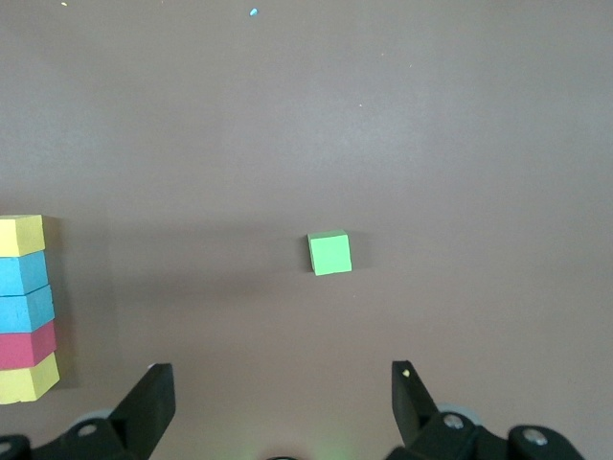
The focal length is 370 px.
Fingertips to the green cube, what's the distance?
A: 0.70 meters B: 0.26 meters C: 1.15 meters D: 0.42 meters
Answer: D
